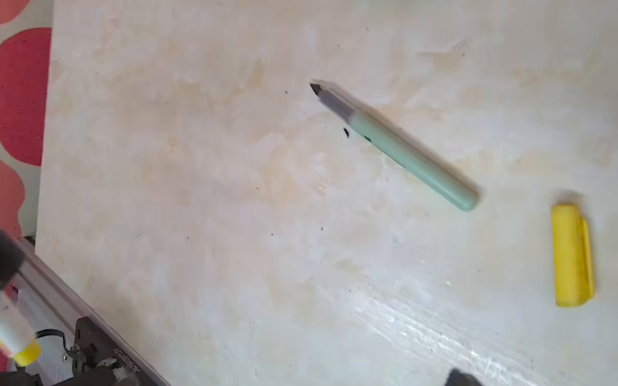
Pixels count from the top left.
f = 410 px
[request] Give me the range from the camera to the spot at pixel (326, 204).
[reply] about 0.273 metres
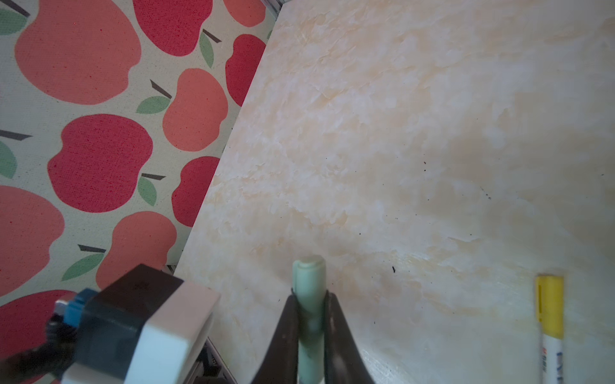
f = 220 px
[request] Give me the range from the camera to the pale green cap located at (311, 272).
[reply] about 0.089 metres
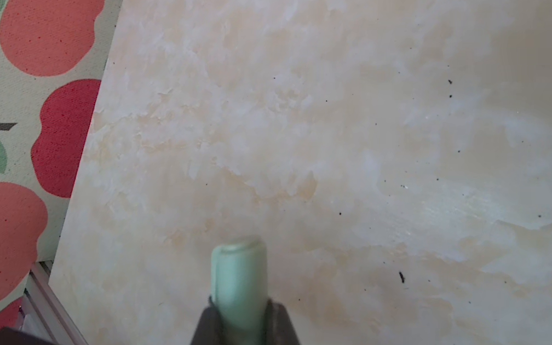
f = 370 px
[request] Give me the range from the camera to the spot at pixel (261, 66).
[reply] about 0.334 metres
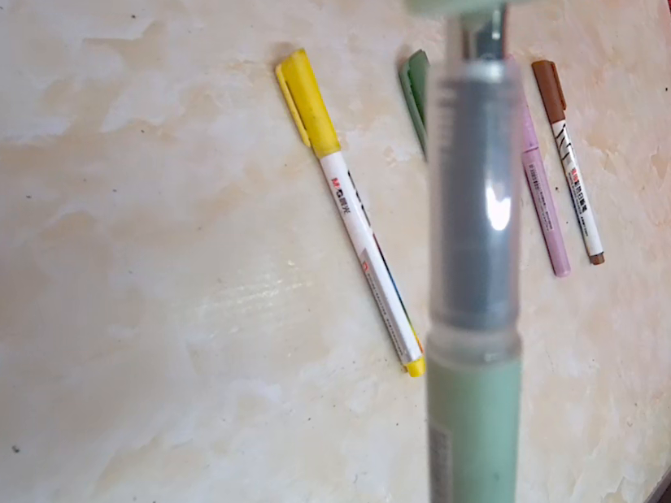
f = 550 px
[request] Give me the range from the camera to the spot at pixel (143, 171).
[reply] about 0.205 metres
